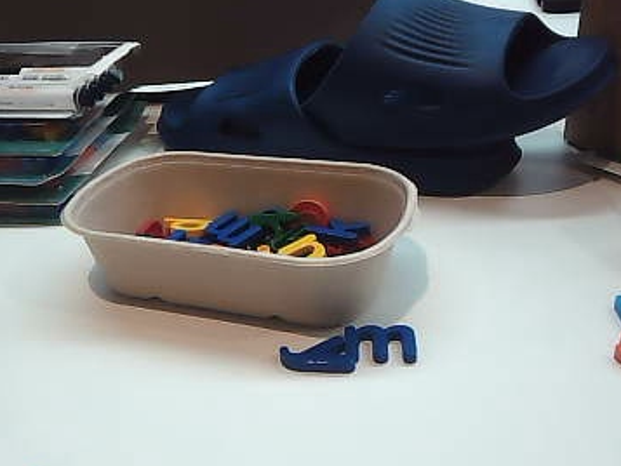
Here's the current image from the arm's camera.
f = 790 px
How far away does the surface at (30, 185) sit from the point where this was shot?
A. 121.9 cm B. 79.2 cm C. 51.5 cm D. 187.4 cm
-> C.
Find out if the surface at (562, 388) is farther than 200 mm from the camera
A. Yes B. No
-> A.
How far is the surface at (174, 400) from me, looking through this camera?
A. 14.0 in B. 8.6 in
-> A.
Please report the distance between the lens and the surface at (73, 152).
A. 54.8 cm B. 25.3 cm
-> A.
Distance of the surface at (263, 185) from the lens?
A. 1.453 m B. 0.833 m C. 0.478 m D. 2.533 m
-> C.
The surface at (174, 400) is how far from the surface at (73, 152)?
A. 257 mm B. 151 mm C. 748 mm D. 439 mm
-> A.
